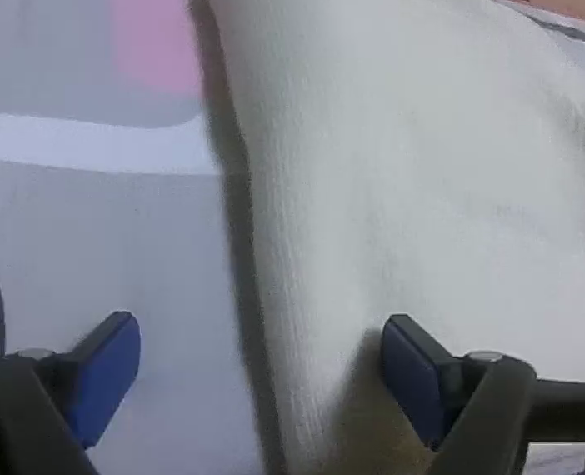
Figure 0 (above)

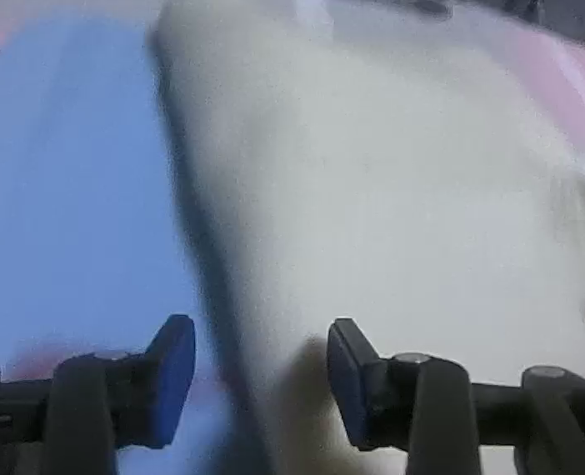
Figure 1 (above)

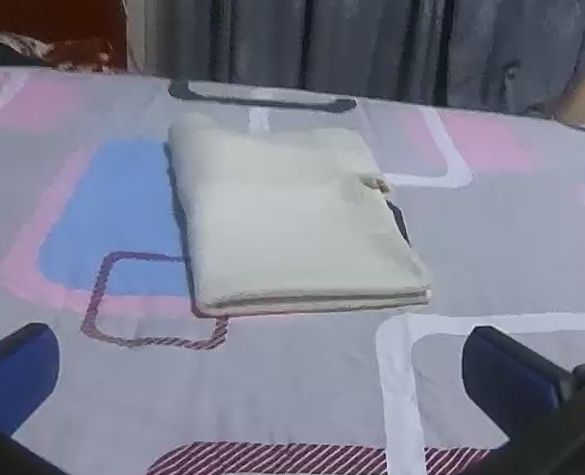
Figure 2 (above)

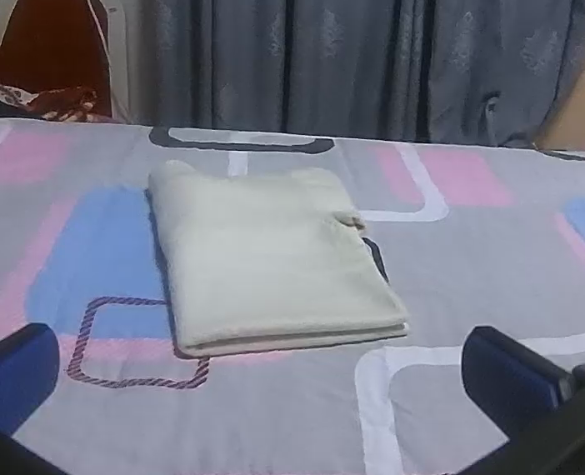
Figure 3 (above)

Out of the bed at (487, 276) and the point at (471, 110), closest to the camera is the bed at (487, 276).
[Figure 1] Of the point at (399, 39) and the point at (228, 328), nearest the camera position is the point at (228, 328).
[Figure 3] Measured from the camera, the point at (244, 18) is 61.7 inches away.
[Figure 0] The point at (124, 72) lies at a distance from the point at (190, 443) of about 5.1 inches.
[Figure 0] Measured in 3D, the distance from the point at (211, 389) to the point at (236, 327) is 0.8 inches.
